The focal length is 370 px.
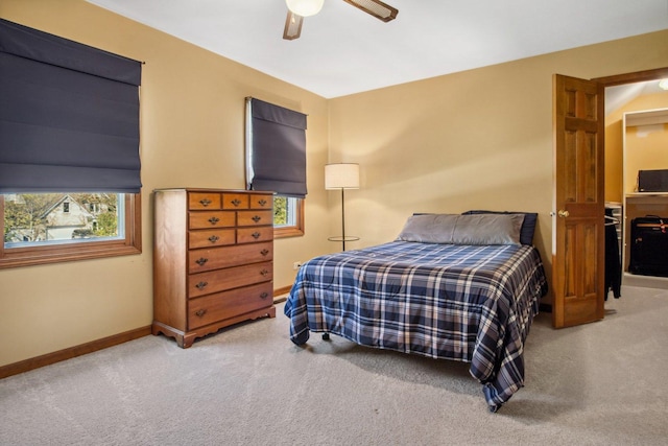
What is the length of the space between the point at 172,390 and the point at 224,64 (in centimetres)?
281

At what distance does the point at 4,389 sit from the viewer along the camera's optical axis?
2.07 metres

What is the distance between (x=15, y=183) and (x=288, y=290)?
2.62m

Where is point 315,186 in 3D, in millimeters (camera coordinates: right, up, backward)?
(-230, 461, -4707)

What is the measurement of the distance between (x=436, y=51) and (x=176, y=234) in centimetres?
279

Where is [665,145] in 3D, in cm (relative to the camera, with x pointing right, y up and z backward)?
(459, 107, -517)

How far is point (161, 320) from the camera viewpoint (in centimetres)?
290

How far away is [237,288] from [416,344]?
5.11 ft

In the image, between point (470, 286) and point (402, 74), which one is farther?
point (402, 74)

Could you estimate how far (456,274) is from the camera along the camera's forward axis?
2.12 meters

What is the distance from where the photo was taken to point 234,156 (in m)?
3.64

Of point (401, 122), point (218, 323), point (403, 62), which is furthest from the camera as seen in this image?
point (401, 122)

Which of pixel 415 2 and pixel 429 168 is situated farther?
pixel 429 168

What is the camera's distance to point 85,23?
2.54 m

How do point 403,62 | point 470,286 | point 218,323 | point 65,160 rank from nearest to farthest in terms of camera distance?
point 470,286, point 65,160, point 218,323, point 403,62

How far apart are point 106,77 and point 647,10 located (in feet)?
13.0

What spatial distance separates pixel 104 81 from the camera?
2.60 metres

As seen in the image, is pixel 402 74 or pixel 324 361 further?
pixel 402 74

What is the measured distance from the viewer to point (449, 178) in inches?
161

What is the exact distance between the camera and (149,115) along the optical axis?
2.92 meters

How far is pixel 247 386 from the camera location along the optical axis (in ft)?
6.86

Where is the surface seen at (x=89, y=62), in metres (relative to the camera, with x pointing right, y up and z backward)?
(-1.65, 1.08, -2.51)

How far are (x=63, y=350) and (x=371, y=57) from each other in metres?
3.44
